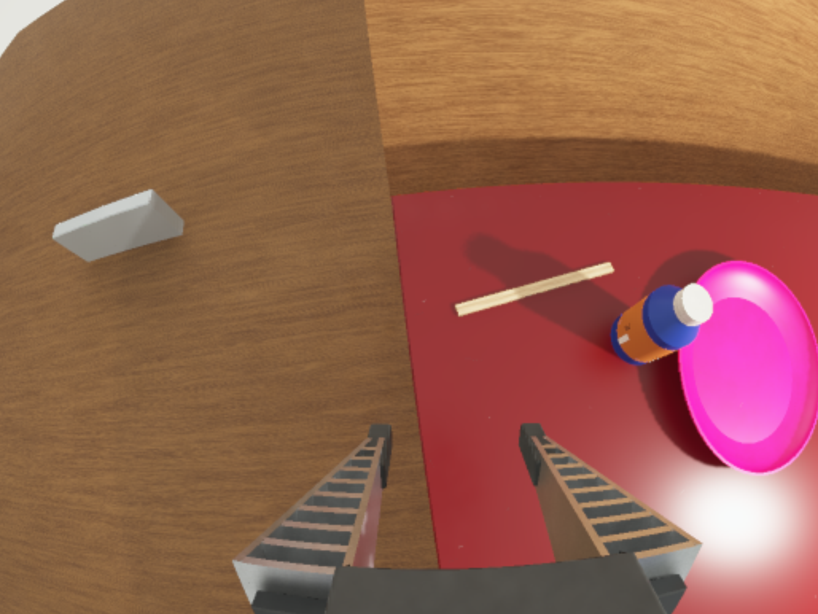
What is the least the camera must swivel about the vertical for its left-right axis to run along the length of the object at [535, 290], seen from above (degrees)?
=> 16°
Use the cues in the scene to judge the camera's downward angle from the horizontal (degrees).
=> 71°
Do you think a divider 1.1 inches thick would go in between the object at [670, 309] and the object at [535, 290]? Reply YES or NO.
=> YES
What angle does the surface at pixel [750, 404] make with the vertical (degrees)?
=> 90°
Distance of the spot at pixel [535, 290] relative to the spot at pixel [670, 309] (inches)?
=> 5.2 inches
